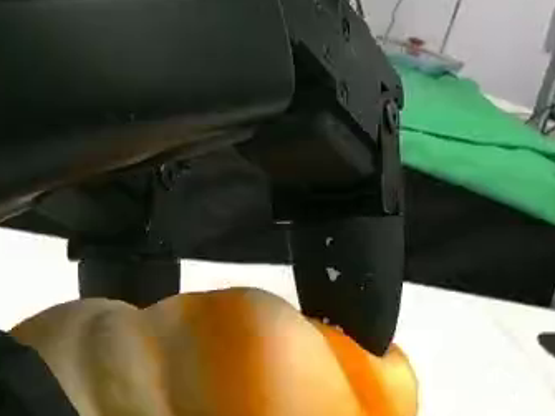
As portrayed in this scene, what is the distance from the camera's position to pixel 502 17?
1991 mm

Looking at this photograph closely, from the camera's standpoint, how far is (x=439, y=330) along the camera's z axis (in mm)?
481

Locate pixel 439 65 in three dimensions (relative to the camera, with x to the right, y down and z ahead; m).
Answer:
(0.349, -0.304, 1.432)

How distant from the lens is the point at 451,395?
1.294ft

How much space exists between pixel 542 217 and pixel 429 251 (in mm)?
130

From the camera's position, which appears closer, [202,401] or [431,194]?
[202,401]

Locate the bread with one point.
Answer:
[222,382]

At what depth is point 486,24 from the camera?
1997 millimetres

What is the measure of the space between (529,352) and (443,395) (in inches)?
5.12

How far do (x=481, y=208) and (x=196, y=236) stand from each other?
31.4 centimetres

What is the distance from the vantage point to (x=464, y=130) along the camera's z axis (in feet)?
2.626

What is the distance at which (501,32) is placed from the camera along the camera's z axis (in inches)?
78.96

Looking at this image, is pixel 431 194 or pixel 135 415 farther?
pixel 431 194

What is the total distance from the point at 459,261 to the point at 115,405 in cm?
68.4

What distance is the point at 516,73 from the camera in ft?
6.725

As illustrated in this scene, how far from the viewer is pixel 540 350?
1.619 ft

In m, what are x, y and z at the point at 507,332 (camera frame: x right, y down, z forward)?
(0.186, 0.101, 0.513)
